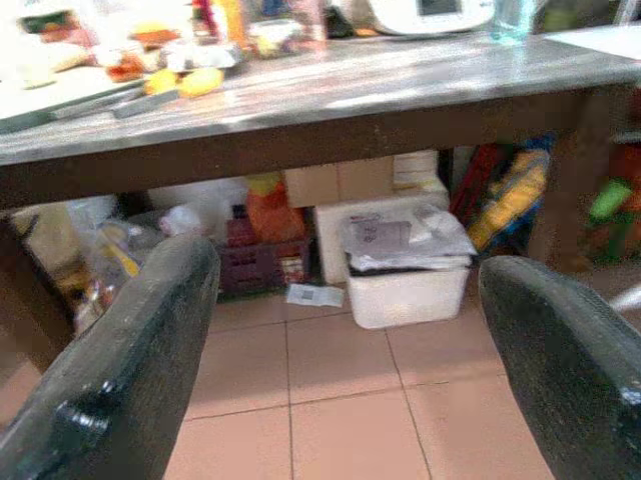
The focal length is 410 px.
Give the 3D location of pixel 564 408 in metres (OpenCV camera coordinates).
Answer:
(0.042, 0.029, 0.070)

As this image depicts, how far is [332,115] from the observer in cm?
55.2

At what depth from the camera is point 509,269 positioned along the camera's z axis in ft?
0.30

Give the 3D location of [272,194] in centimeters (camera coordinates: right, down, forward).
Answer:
(-14.6, -13.2, 119.4)

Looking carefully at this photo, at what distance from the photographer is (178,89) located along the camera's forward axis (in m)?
0.66

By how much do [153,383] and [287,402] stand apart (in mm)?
1014

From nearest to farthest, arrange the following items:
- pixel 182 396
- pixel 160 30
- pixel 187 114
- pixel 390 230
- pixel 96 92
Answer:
pixel 182 396 → pixel 187 114 → pixel 96 92 → pixel 160 30 → pixel 390 230

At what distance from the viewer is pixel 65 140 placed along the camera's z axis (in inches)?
22.10

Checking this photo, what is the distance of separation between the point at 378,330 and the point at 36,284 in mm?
813

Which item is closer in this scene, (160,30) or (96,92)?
(96,92)

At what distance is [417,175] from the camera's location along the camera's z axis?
3.910ft

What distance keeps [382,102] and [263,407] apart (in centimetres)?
78.3

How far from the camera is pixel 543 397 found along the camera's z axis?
3.01 inches

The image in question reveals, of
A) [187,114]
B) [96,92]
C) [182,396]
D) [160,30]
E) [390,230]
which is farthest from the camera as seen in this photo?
[390,230]

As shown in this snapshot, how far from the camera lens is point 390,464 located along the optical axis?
0.86 meters

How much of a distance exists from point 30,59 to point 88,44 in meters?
0.31

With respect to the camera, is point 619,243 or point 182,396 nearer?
point 182,396

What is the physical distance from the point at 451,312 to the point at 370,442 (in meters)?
0.42

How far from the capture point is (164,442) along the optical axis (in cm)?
7.2

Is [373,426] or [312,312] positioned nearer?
[373,426]

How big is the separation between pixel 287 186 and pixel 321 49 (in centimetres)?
36.7

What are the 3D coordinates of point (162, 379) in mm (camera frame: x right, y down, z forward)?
(-27, 23, 68)

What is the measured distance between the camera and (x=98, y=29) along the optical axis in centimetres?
103.1
